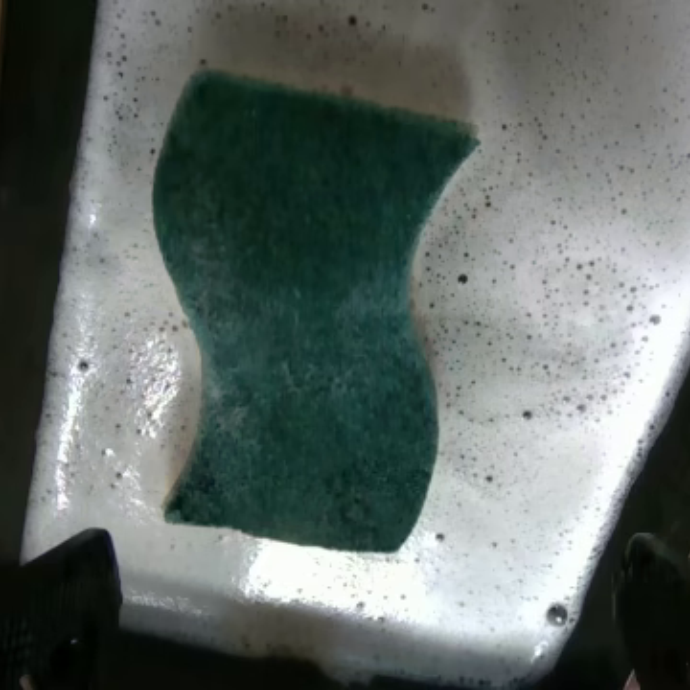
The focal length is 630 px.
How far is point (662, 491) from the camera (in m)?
0.197
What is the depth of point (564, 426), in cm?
18.8
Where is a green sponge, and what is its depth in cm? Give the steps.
Position in the image: (309, 328)
Endpoints: (266, 536), (324, 95)
Apparent size = sqrt((324 - 266)**2 + (536 - 95)**2) = 445 px
Real size ~ 12.5 cm
Distance from the camera = focal length * real size / apparent size = 630 * 12.5 / 445 = 17.7 cm
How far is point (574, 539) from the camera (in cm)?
20.0
